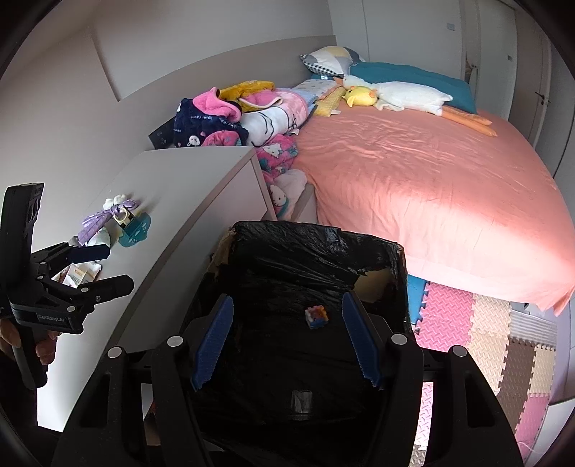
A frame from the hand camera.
<question>Considering only the vertical axis of the image, is the black bag at pixel (x=316, y=234) down or up from the small multicoloured block cube at pixel (x=316, y=316)?</question>
<answer>Up.</answer>
<question>Is the small multicoloured block cube at pixel (x=316, y=316) wider than 0.073 m across?</question>
<answer>No.</answer>
